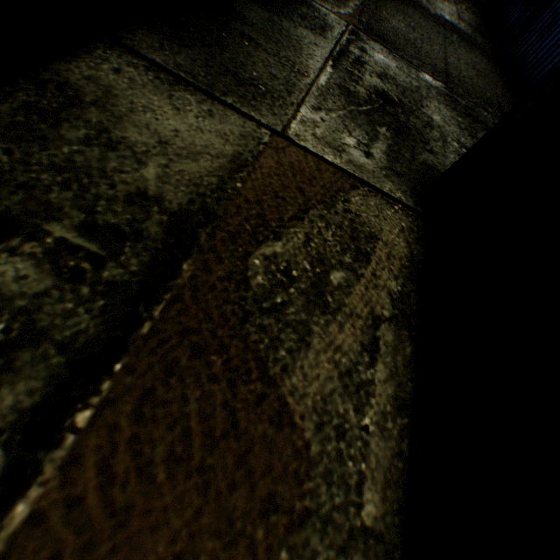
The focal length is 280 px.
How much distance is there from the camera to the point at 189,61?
9.66 feet

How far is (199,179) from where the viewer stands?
2.25m

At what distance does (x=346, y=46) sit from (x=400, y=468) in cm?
580

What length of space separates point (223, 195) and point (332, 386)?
165cm

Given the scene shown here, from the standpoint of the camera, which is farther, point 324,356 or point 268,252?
point 268,252

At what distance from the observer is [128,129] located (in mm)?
2244

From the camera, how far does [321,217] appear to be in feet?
8.34

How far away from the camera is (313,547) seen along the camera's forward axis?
1.41 metres

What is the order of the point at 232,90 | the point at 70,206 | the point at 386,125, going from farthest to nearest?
1. the point at 386,125
2. the point at 232,90
3. the point at 70,206

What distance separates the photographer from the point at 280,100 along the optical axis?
3.20m

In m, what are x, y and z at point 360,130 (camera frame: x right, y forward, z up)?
(1.02, 3.51, 1.87)

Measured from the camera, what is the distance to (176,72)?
2.79 metres

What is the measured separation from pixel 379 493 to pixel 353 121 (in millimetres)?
3799

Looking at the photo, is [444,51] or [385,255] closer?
[385,255]

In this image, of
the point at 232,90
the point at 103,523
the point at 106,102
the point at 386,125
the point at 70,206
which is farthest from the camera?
the point at 386,125

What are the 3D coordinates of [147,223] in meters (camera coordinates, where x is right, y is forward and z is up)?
(-0.91, 1.92, 0.39)

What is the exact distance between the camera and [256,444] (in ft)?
5.03

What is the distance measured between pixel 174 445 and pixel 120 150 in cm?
207

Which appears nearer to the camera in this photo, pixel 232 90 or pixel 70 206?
pixel 70 206

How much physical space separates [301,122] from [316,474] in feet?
10.7

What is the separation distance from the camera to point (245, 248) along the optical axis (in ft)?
6.90

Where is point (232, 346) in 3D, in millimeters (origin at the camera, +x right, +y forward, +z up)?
(-296, 1735, -409)

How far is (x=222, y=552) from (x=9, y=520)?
0.89 metres
